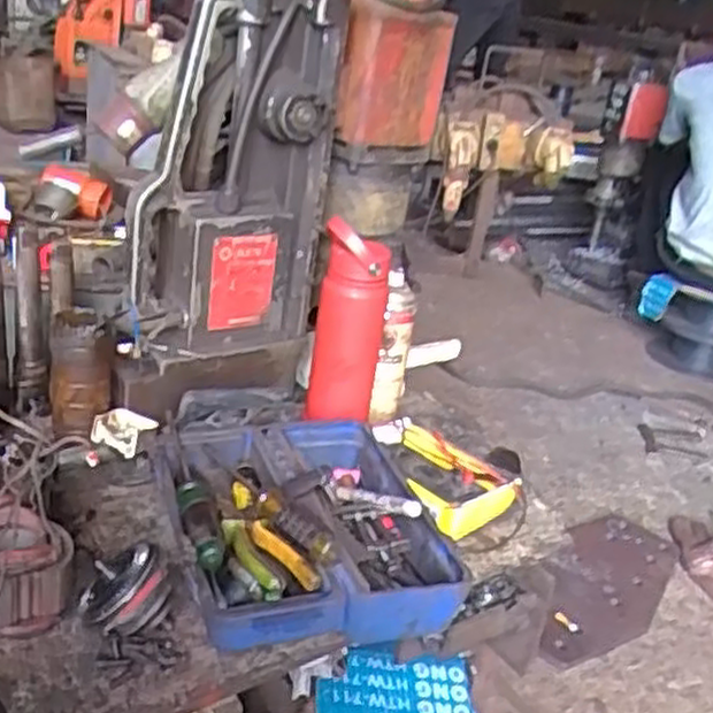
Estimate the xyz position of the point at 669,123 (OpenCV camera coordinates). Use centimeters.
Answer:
(88.8, -66.0, 259.1)

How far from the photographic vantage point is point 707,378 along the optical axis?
2.410 metres

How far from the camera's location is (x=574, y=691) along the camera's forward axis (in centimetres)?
120.1

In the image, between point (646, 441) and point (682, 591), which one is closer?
point (682, 591)

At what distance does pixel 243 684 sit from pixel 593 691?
0.666 meters

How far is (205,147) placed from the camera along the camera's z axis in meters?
1.118

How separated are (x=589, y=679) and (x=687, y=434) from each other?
0.952m

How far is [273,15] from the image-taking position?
1044mm

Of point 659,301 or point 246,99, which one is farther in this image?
point 659,301

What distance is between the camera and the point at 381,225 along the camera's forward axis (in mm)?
1161

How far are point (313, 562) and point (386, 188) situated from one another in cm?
56.5

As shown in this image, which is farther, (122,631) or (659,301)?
(659,301)

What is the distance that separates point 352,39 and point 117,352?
0.458 metres

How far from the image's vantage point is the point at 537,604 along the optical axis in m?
0.883

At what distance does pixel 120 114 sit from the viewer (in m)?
1.073

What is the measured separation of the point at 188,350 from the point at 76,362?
5.70 inches

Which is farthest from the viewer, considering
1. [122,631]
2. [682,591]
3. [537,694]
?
[682,591]

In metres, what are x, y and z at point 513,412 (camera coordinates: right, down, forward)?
(0.346, 0.124, 1.984)

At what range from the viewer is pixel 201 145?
1109mm

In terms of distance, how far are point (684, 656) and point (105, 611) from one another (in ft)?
3.101

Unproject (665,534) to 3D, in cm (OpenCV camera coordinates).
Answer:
(55.0, 31.7, 160.5)

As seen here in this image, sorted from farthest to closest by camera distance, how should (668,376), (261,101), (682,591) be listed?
1. (668,376)
2. (682,591)
3. (261,101)

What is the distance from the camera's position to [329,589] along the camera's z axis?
748 mm
